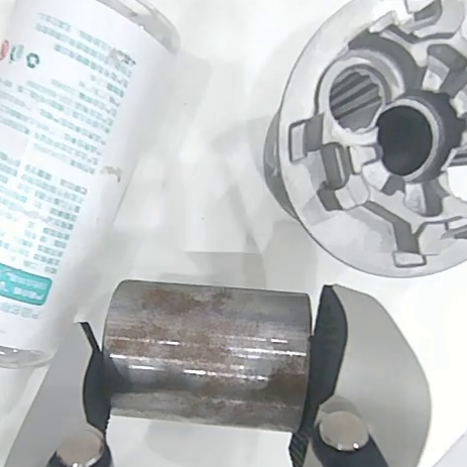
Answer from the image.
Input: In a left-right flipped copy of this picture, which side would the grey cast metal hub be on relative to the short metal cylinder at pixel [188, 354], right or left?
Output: left
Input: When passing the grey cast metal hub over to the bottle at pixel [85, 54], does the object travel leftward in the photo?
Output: yes
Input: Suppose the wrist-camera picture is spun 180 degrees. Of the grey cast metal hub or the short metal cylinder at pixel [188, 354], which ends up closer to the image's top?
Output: the short metal cylinder
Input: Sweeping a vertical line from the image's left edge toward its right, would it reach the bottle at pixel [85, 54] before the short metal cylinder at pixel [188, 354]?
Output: yes
